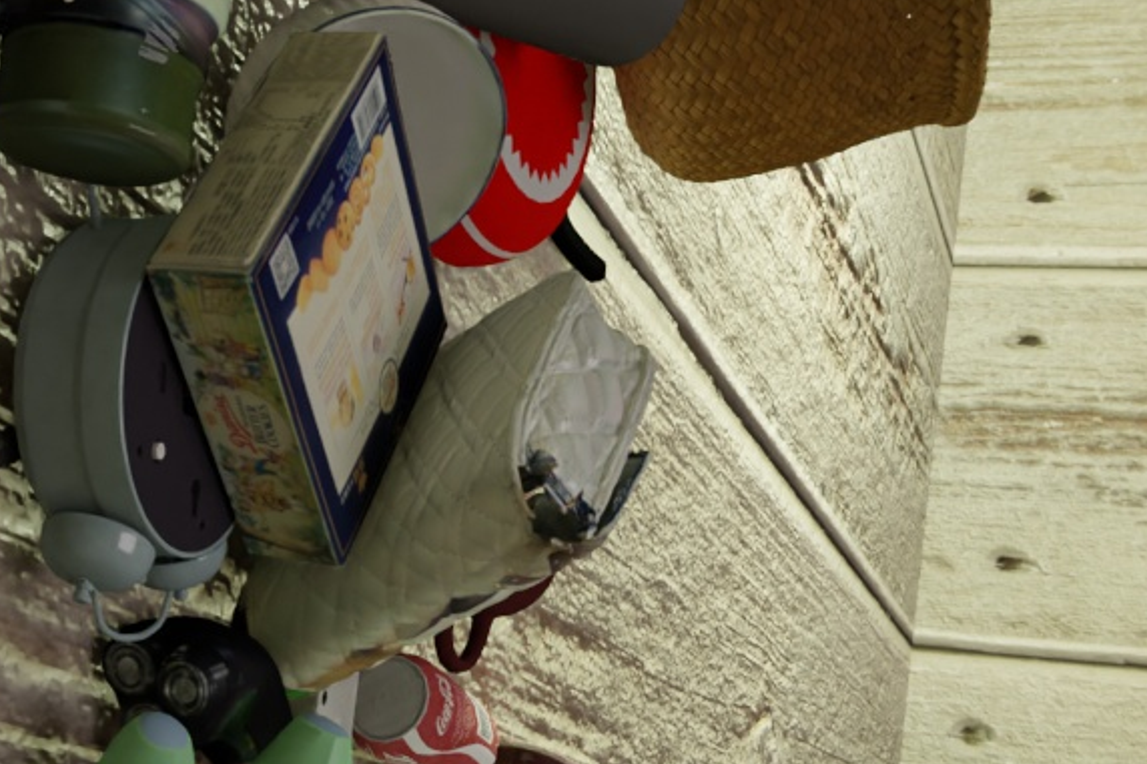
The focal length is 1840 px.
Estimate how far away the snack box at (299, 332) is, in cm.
68.8
